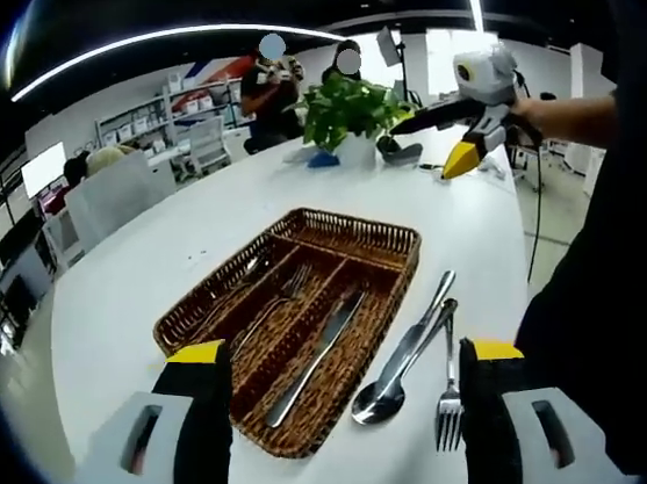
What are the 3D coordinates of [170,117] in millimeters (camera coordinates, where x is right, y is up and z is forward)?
(-2598, 2048, 3118)

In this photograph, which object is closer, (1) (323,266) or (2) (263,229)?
(1) (323,266)

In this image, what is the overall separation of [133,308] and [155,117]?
4.212 meters

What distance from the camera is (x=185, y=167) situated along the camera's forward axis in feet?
7.375

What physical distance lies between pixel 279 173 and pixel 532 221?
1973mm

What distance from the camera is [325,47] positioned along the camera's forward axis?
4.112 m

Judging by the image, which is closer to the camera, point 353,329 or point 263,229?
point 353,329

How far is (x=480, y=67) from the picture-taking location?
18.0 centimetres

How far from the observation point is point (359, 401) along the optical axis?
20.2 cm

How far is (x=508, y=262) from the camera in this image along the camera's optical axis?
33.5cm

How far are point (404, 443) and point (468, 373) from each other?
16.8 centimetres

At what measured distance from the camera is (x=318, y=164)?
847mm

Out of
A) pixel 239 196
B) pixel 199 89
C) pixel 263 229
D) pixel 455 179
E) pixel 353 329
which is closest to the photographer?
pixel 353 329

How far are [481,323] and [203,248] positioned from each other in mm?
538

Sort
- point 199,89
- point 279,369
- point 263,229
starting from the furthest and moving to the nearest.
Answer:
point 199,89 > point 263,229 > point 279,369

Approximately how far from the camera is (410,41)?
126.13 inches

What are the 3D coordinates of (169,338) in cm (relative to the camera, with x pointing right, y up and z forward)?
(-22.2, -13.7, 28.0)

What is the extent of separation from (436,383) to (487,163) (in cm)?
75.4

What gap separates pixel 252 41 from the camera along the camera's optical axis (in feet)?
11.414

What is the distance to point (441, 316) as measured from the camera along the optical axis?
28.1 cm

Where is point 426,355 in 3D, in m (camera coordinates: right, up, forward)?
(0.118, -0.133, 0.245)

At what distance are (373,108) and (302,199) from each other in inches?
12.70

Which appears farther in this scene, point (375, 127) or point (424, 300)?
point (375, 127)
